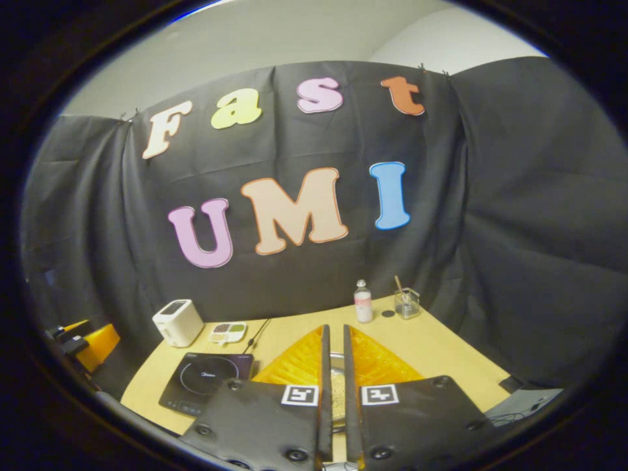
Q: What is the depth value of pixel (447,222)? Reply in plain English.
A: The distance between the lens and pixel (447,222) is 0.838 meters.
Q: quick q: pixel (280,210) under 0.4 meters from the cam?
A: No.
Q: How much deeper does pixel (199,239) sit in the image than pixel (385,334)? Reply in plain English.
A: The distance from the camera to pixel (199,239) exceeds that to pixel (385,334) by 0.188 meters.
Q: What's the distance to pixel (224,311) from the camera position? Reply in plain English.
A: The image puts pixel (224,311) at a depth of 0.845 meters.
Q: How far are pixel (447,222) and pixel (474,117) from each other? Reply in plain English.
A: The segment joining pixel (447,222) and pixel (474,117) has a length of 0.636 meters.
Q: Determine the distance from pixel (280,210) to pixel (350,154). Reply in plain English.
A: The actual distance between pixel (280,210) and pixel (350,154) is close to 0.363 meters.
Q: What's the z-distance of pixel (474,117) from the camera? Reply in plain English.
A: Pixel (474,117) is at a depth of 0.625 meters.
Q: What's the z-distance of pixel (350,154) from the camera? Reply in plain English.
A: The camera's distance to pixel (350,154) comes out to 0.753 meters.
